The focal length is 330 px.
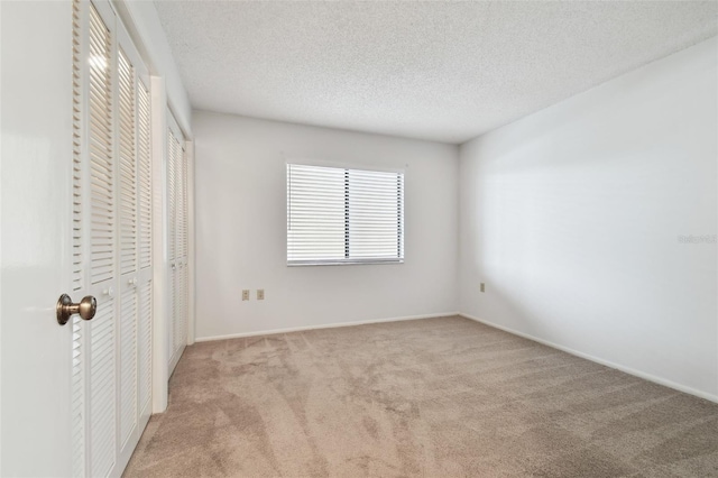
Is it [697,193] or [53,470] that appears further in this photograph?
[697,193]

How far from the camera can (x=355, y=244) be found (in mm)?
4105

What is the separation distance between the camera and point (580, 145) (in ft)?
9.93

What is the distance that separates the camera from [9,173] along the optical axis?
52cm

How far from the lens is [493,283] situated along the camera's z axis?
4062mm

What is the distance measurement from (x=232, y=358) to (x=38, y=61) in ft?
9.04

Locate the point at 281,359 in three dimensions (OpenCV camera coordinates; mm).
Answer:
(-683, 1057, 2914)

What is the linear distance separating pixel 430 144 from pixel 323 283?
2340 millimetres

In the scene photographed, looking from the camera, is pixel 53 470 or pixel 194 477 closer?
pixel 53 470

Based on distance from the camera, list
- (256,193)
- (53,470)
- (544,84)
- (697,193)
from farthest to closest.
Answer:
(256,193) > (544,84) > (697,193) > (53,470)

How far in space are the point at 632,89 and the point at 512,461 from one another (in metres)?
2.88

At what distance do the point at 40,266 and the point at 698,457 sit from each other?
8.85 feet

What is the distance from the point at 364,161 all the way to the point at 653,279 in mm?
2980

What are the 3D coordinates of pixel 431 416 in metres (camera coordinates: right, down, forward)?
(0.43, 1.06, 1.99)

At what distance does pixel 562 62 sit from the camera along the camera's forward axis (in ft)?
8.26

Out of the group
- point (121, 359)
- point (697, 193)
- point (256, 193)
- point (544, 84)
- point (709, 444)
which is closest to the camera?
point (121, 359)

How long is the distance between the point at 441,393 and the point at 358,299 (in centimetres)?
190

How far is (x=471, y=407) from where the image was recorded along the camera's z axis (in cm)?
210

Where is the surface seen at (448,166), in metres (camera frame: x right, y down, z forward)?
(1.23, -1.00, 4.59)

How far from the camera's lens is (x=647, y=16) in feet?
6.58

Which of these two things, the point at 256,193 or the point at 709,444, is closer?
the point at 709,444

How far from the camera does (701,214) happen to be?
2264mm

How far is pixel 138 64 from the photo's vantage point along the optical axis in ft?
5.61
